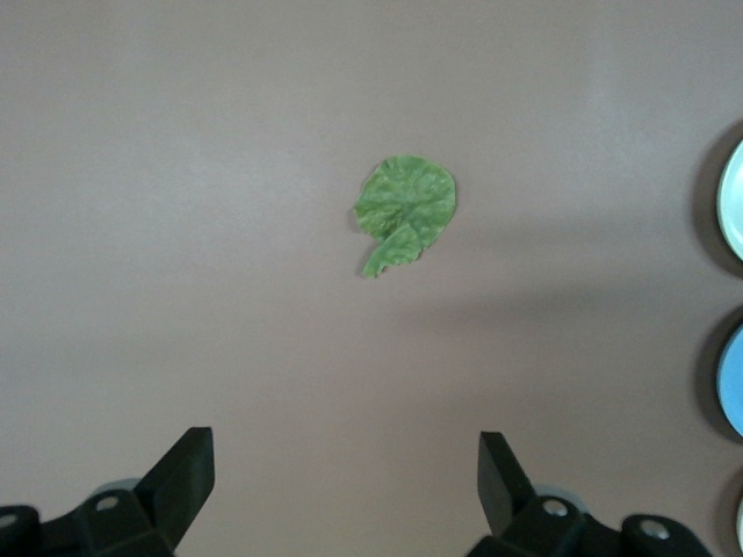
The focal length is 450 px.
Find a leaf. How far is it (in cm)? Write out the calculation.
Pixel: (406, 203)
Endpoints: (364, 266), (434, 162)
Size in pixels = sqrt((434 - 364)^2 + (266 - 162)^2) = 125 px
Real size ≈ 14.3 cm
Depth = focal length * real size / size in pixels = 450 * 14.3 / 125 = 51.5 cm
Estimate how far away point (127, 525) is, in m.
0.102
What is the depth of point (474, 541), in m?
0.585
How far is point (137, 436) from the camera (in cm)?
56.7
